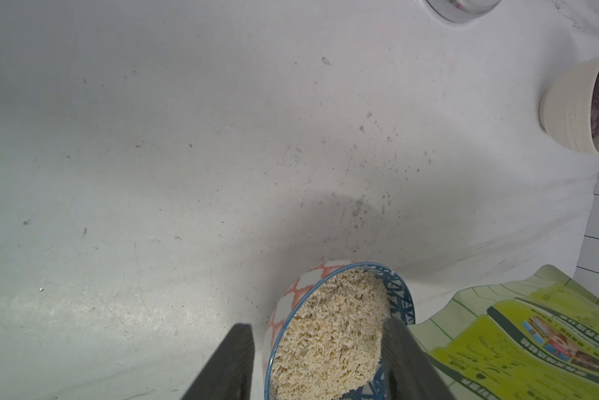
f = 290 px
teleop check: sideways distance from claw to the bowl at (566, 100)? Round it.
Close to 31 centimeters right.
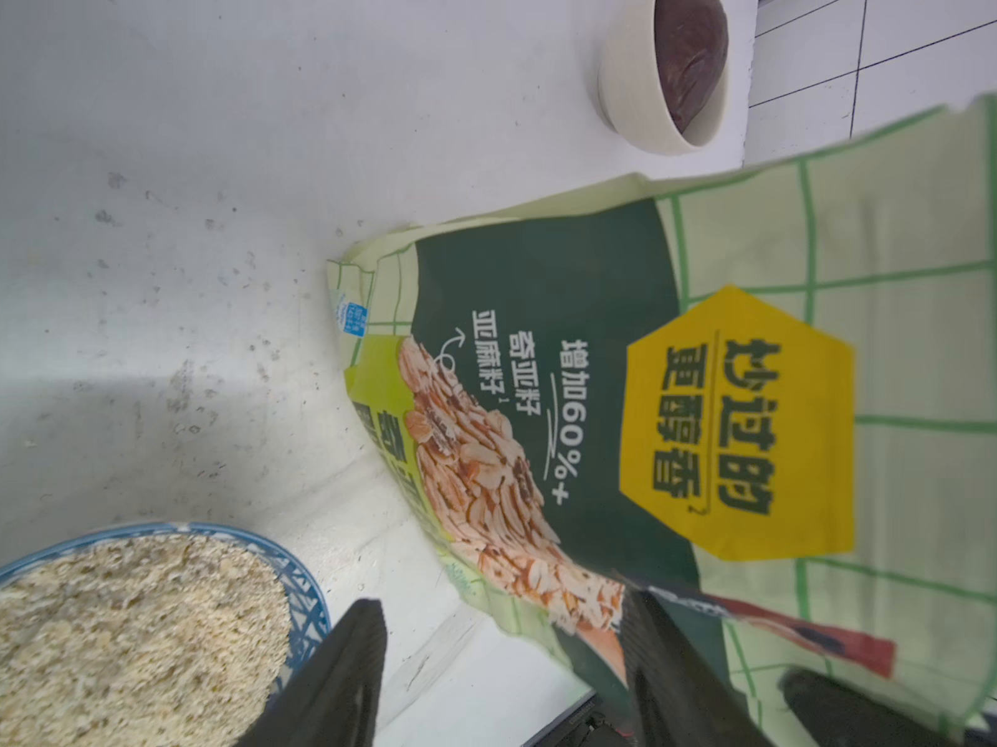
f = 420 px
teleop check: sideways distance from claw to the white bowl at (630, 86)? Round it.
Close to 9 centimeters right.
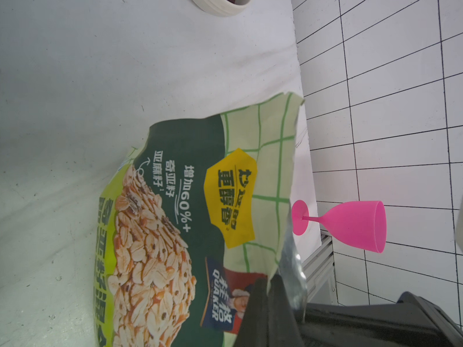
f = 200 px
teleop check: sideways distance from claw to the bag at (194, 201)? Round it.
Close to 4 centimeters left.
